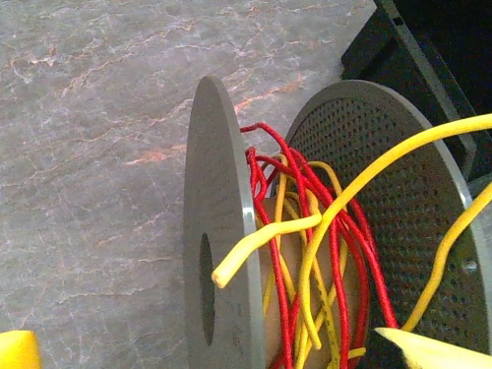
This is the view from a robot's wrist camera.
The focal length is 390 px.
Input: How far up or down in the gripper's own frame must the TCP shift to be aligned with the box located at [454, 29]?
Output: 2.6 inches up.
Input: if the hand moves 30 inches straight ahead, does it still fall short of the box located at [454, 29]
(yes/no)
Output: No.
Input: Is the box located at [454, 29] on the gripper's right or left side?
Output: right
